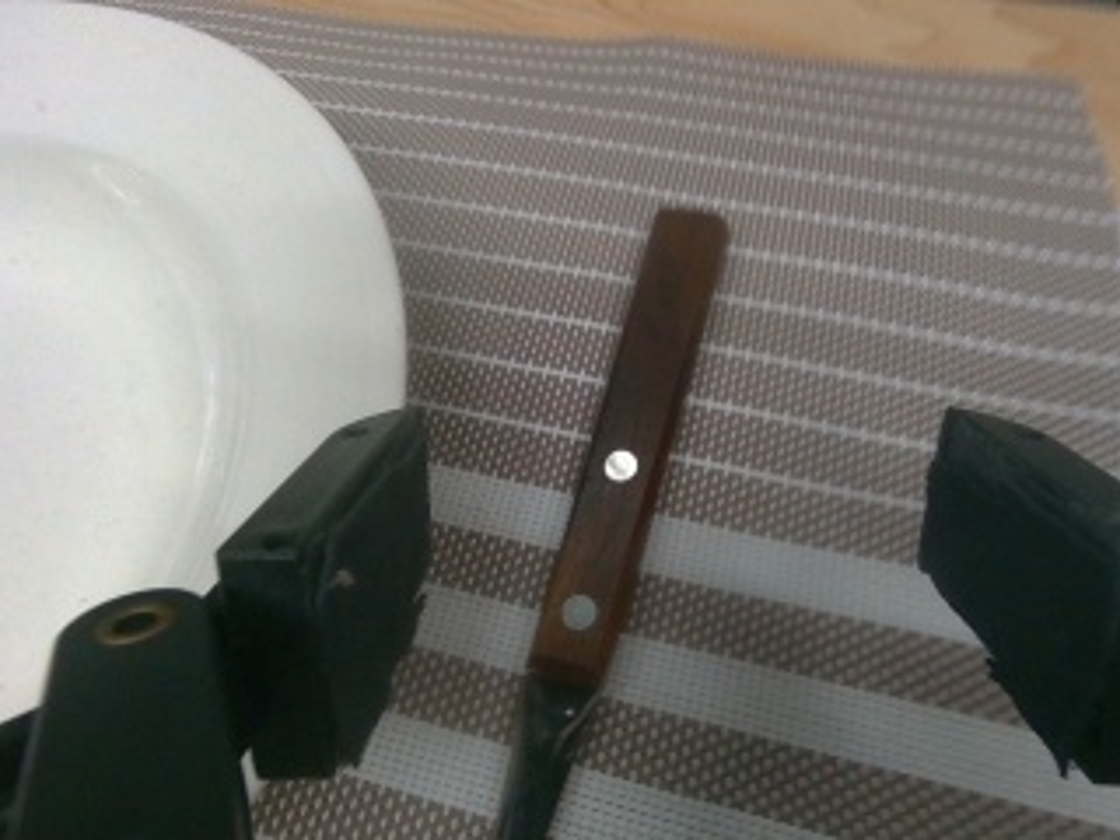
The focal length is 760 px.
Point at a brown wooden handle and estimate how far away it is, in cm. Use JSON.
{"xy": [593, 575], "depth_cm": 13.0}
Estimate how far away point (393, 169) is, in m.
0.188
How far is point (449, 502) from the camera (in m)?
0.146
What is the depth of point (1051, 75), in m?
0.207
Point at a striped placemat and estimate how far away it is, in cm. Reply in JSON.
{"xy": [810, 719], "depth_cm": 12.5}
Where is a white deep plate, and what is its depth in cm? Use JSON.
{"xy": [131, 292], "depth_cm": 15.6}
